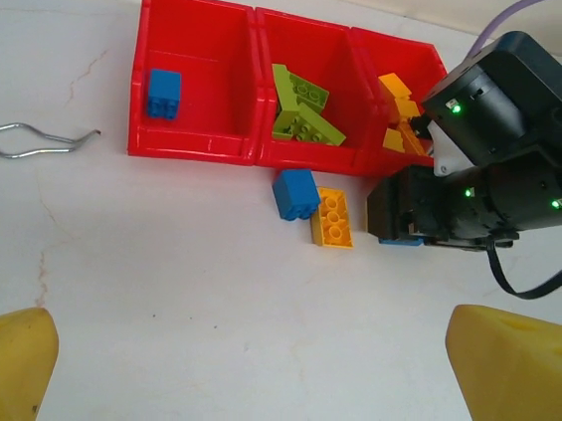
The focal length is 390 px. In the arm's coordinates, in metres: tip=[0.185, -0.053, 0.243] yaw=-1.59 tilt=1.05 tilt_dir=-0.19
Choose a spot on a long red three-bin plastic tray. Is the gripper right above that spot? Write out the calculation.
Long red three-bin plastic tray: at (195, 147)
Where the gripper would land: (159, 400)
Gap right in the picture ≈ 0.007 m
Gap up in the picture ≈ 0.204 m
Picture right, in the arm's axes = (cos(yaw), sin(yaw)) = (cos(-1.59), sin(-1.59)) = (-0.019, -1.000)
Picture up, in the arm's axes = (-sin(yaw), cos(yaw)) = (1.000, -0.019)
Move = gap right * picture right + gap up * picture up = 0.007 * (-0.019, -1.000) + 0.204 * (1.000, -0.019) = (0.204, -0.011) m
Target = tip + move = (0.185, -0.053) + (0.204, -0.011) = (0.389, -0.064) m
Distance to move = sqrt(0.204^2 + (-0.011)^2) = 0.204 m
Lined up (within 0.02 m)? 0.204 >= 0.02, so no
